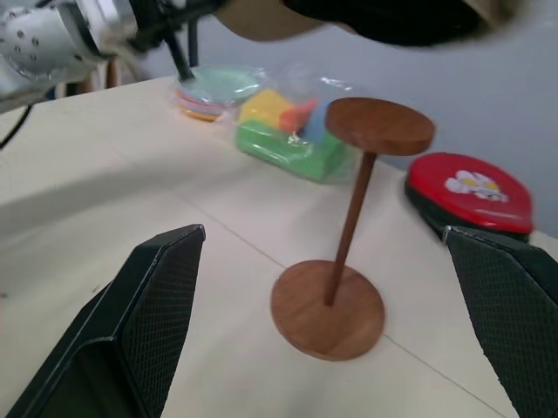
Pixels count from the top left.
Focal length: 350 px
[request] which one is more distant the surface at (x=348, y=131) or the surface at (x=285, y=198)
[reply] The surface at (x=285, y=198).
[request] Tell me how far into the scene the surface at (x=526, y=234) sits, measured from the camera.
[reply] ~45.5cm.
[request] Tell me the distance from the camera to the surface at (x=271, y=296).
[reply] ~35.6cm.
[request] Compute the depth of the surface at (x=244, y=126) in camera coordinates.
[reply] ~59.3cm.
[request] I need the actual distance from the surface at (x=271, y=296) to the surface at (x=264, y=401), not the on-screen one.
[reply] ~10.2cm.
